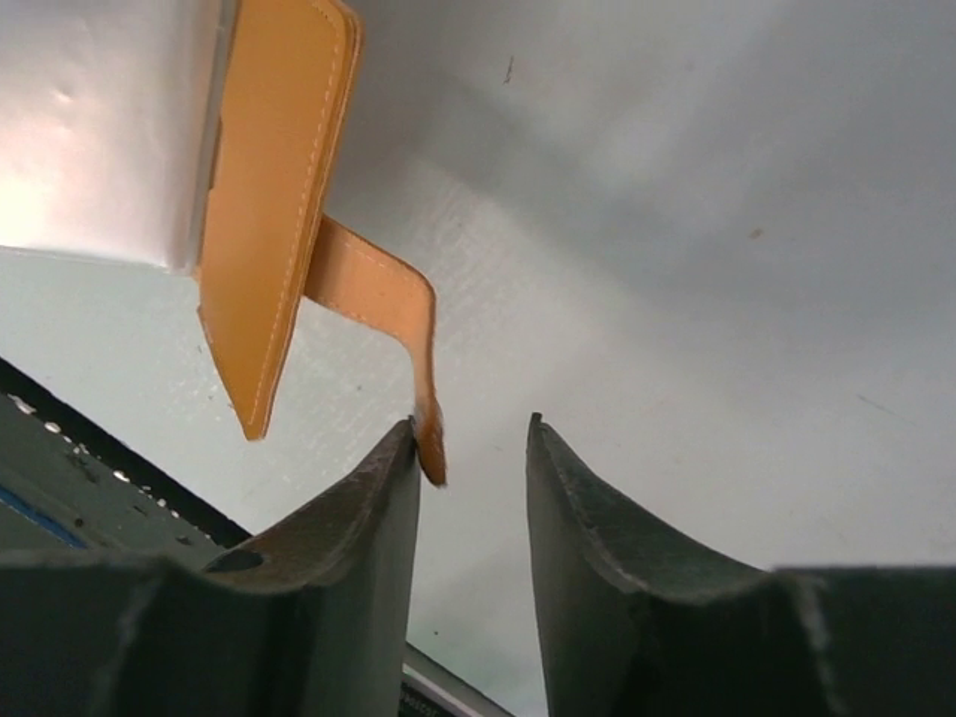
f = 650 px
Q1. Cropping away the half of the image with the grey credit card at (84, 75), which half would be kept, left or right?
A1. Right

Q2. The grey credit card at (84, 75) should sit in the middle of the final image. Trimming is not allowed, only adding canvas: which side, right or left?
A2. Left

